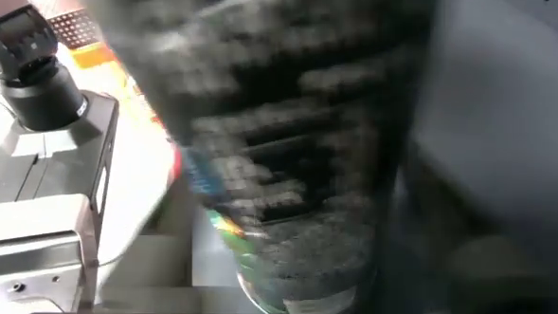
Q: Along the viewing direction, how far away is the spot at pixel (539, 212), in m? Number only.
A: 0.167
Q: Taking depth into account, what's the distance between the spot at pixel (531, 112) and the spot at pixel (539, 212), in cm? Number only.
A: 8.4
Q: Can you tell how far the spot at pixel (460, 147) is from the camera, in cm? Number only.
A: 20.2
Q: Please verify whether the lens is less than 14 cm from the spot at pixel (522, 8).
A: Nope.
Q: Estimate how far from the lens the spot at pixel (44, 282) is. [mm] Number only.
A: 309
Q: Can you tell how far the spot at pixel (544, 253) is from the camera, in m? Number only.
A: 0.154
